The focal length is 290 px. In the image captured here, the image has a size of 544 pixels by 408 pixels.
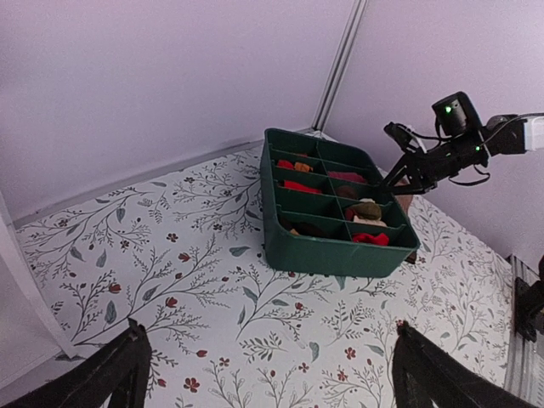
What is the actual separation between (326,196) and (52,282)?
42.8cm

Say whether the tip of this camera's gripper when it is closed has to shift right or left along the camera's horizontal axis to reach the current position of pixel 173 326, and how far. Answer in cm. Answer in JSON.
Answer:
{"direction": "left", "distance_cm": 11.0}

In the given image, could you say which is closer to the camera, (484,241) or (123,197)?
(123,197)

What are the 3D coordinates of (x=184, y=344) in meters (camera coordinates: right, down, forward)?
(-0.094, 0.161, 0.288)

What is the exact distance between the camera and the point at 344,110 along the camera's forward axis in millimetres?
861

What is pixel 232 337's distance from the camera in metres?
0.31

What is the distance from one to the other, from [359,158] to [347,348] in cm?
41.8

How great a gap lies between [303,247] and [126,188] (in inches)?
12.36

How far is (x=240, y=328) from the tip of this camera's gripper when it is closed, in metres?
0.25

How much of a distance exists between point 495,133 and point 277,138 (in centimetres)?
41.4

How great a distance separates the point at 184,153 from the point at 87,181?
0.21 meters

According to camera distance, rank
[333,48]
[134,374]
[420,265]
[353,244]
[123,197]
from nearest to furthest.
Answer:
[134,374], [353,244], [123,197], [420,265], [333,48]

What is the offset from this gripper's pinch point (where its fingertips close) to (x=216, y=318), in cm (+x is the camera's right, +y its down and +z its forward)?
(-6.4, 9.0, 23.1)

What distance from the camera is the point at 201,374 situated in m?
0.27

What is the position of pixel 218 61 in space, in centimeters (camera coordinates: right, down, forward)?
(-9.5, -26.3, 50.3)

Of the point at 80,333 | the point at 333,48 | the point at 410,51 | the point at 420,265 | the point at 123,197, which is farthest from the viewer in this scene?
the point at 333,48

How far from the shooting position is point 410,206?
0.66m

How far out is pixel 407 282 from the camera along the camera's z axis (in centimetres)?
44.9

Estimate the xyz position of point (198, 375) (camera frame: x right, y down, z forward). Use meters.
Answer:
(-0.075, 0.186, 0.264)

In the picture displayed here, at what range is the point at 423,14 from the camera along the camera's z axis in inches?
23.15

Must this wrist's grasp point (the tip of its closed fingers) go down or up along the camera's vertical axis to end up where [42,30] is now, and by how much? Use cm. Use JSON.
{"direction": "up", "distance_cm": 26.4}

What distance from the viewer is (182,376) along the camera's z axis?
25.7cm

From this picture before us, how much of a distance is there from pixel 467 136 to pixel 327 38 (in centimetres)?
48.5

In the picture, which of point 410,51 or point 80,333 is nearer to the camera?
point 80,333

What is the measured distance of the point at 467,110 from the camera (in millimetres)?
385

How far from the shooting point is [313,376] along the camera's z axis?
293 mm
